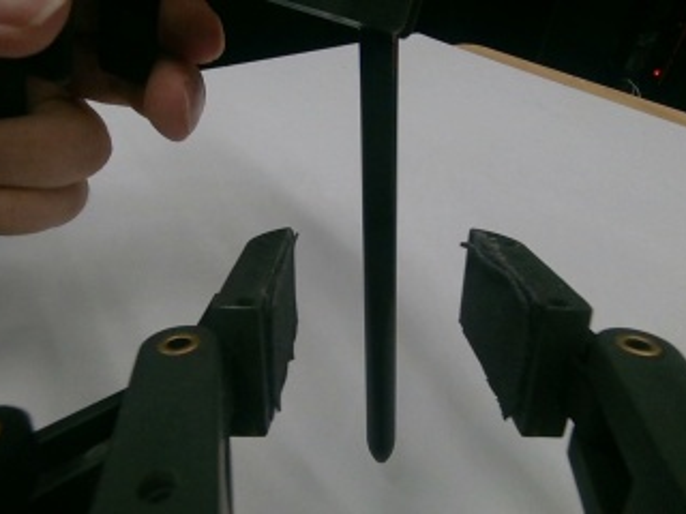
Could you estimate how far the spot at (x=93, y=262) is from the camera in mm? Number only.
213

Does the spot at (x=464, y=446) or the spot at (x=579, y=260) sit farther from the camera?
spot at (x=579, y=260)

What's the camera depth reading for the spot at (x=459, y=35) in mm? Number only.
1365

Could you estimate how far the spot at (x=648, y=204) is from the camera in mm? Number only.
271

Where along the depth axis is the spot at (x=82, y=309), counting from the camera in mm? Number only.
191

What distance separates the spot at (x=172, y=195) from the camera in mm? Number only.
259

